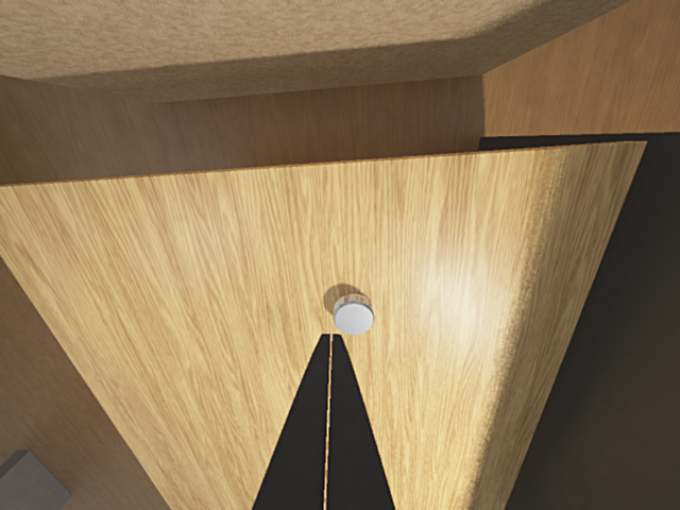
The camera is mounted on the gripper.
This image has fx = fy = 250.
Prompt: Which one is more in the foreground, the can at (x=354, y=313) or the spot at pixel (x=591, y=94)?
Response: the can at (x=354, y=313)

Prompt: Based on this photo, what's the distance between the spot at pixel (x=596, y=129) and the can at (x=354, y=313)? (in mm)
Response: 1194mm

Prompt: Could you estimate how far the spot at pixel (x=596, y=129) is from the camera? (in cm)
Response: 95.8cm

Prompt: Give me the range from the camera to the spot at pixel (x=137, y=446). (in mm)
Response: 787mm

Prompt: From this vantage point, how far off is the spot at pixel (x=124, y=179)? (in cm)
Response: 45.0cm

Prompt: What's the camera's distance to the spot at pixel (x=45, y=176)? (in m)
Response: 1.102m

